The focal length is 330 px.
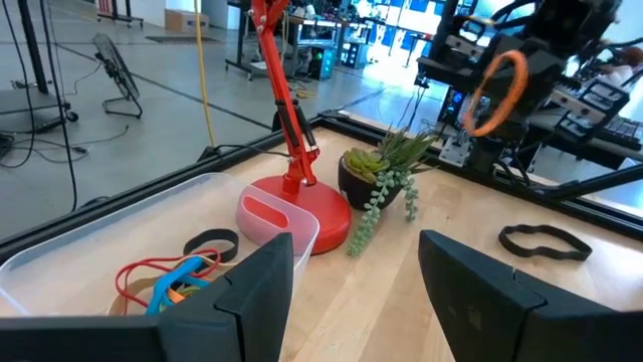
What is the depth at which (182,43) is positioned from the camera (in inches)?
206.94

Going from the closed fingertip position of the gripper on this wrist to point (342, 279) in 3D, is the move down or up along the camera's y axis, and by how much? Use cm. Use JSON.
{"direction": "down", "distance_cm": 8.6}

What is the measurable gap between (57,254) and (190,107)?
3.079m

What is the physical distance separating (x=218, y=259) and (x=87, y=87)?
3.560 metres

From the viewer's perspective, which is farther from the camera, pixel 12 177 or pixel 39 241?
pixel 12 177

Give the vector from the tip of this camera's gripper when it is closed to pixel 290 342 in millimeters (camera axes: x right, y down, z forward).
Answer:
(-39, 119, 174)

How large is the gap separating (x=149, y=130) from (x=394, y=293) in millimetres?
2638

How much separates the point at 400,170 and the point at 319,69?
4.568 meters

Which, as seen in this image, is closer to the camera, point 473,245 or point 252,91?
point 473,245

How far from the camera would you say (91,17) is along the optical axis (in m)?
5.291

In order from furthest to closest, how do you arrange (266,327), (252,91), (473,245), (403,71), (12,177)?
(403,71)
(252,91)
(12,177)
(473,245)
(266,327)

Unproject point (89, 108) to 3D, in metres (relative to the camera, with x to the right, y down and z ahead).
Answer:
(-1.932, -0.632, 2.655)

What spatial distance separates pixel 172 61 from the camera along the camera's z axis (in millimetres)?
4367

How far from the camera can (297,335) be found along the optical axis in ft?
0.952

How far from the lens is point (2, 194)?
1565 mm

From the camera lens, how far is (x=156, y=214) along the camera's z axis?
0.391 meters

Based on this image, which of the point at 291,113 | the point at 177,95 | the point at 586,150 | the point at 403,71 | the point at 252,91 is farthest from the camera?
the point at 403,71

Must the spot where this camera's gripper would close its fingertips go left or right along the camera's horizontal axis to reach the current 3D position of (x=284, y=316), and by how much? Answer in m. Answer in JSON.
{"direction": "left", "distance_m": 0.021}

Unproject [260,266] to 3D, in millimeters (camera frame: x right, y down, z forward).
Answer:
(-15, 20, 78)

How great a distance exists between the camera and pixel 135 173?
196.1 cm

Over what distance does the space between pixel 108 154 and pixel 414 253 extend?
7.467 feet

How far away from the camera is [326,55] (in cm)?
469.3

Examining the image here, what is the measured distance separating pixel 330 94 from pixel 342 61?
1.316 metres

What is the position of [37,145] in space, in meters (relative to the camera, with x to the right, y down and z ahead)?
(-1.789, -0.246, 2.009)

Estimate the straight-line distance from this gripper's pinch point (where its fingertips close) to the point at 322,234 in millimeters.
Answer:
277

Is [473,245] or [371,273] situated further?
[473,245]

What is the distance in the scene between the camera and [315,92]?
398.9 cm
